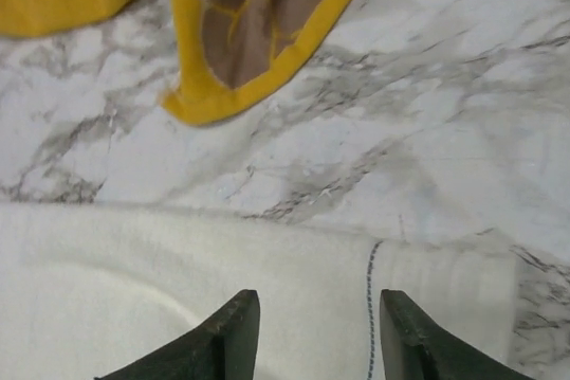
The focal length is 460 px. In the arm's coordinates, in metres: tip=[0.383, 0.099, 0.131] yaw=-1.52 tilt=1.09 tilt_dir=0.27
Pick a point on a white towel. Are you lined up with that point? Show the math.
White towel: pixel (40, 291)
Going straight down, the gripper lands at: (407, 306)
Gap right in the image ≈ -0.297 m
Gap up in the image ≈ 0.017 m
Image right, in the arm's axes = (cos(yaw), sin(yaw)) = (cos(-1.52), sin(-1.52)) = (0.051, -0.999)
Image up, in the arm's axes = (-sin(yaw), cos(yaw)) = (0.999, 0.051)
Move = gap right × image right + gap up × image up = -0.297 × (0.051, -0.999) + 0.017 × (0.999, 0.051) = (0.002, 0.298) m
Goal = tip + move = (0.383, 0.099) + (0.002, 0.298) = (0.385, 0.397) m
Length of the move = √(0.002² + 0.298²) = 0.298 m
Lined up (within 0.02 m)? 0.298 ≥ 0.02, so no
